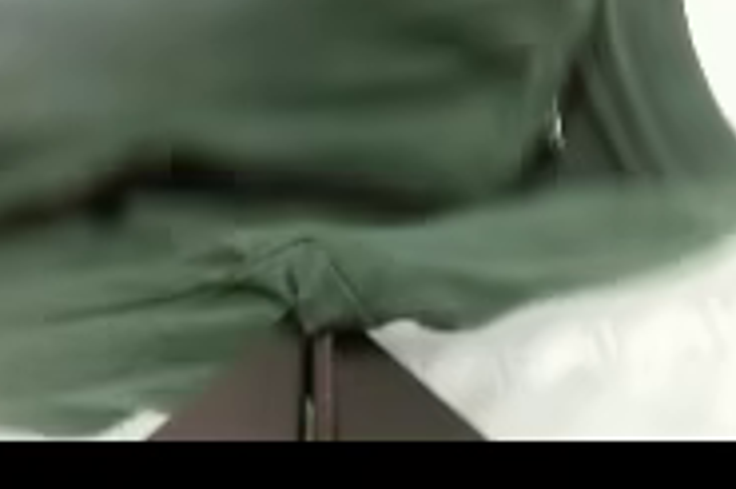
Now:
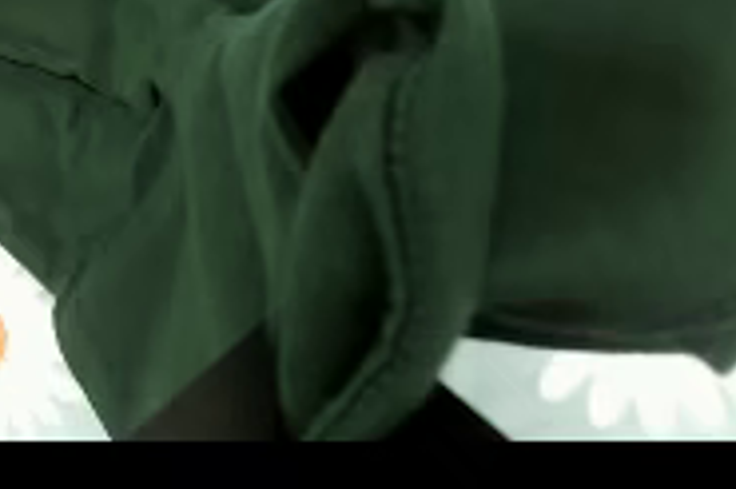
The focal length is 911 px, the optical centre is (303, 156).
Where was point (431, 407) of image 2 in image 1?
on the gripper
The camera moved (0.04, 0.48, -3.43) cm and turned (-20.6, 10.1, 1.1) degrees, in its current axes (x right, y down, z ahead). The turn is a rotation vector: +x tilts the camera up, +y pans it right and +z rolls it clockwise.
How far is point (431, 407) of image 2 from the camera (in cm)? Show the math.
In image 1: it moves with the camera, so can't triangulate
Estimated depth ≈ 14.1 cm
